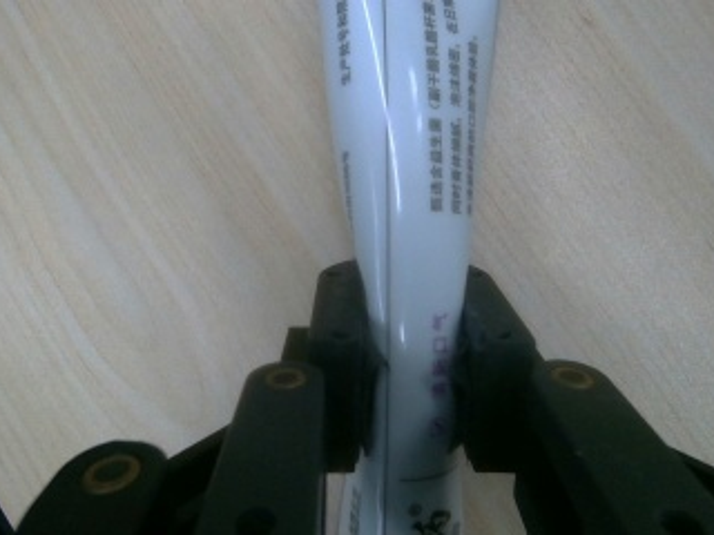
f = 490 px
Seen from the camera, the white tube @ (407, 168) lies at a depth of 75 mm.
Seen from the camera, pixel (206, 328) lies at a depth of 121 mm.
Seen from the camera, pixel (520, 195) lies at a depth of 109 mm.
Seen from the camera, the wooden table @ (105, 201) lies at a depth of 123 mm.
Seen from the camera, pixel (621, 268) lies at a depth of 107 mm.
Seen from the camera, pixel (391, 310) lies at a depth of 80 mm.
